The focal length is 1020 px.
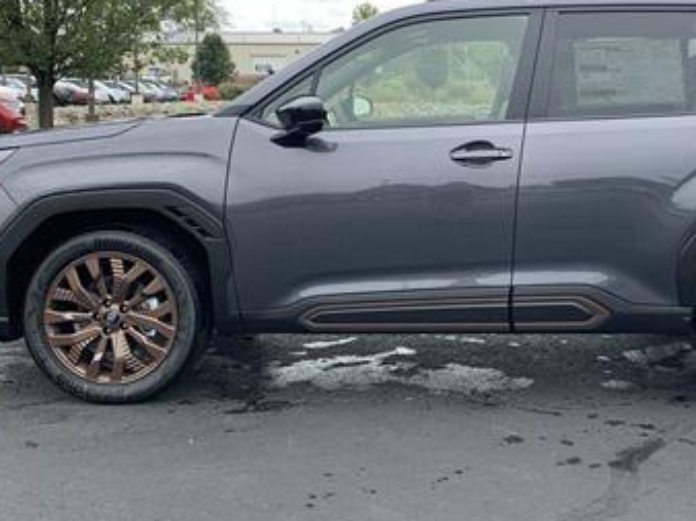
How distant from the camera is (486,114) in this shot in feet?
14.7

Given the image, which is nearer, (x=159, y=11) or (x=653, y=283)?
(x=653, y=283)

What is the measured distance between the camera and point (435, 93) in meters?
4.56

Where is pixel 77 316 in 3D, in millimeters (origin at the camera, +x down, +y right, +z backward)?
(240, -1192, -4733)

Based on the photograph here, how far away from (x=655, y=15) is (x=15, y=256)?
3.10m

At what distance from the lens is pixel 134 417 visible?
4.62 metres

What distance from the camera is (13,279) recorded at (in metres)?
4.89

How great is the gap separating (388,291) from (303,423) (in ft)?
2.18

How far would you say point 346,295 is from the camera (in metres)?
4.50

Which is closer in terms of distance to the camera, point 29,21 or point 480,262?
point 480,262

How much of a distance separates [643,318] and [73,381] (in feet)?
8.37

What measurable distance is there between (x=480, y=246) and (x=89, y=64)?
965 cm

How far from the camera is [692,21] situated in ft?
14.6

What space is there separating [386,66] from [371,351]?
5.54 feet

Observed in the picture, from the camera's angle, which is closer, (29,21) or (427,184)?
(427,184)

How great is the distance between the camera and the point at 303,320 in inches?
180

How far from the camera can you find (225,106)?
4.71 m

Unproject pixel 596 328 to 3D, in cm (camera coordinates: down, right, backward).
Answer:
(30, 110, -445)

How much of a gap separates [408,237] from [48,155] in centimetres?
165

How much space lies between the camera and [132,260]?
4682mm

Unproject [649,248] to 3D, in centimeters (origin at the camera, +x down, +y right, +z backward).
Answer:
(-5, 131, -433)
